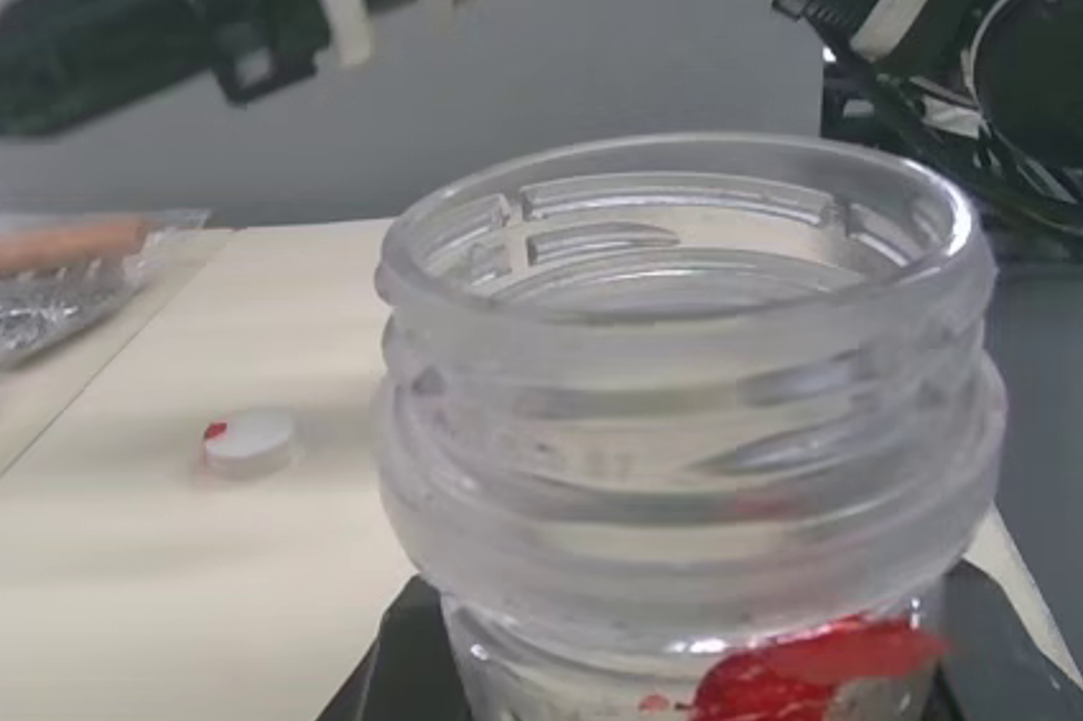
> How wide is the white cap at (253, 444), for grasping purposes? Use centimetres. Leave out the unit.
3.5
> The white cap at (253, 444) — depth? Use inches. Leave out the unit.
15.7
